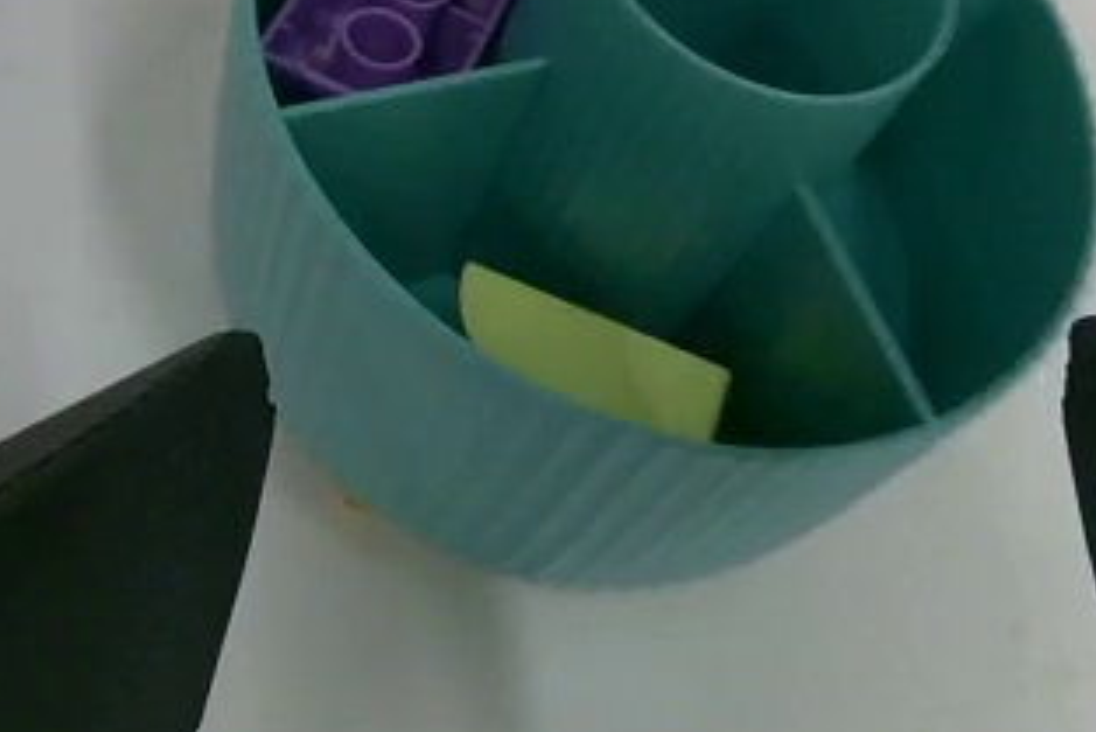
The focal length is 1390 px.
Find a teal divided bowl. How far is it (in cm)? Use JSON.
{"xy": [772, 124], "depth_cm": 19.6}
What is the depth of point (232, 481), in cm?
13.8
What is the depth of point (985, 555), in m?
0.306
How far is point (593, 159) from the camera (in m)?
0.212
